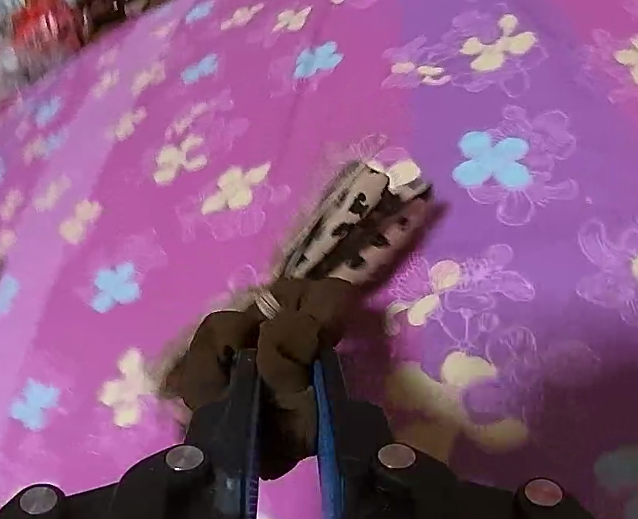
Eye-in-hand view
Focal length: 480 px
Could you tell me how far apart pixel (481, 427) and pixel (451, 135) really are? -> 0.139 metres
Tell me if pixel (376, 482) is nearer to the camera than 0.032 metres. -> Nope
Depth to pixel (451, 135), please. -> 0.222 metres
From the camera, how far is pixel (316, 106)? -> 0.280 metres
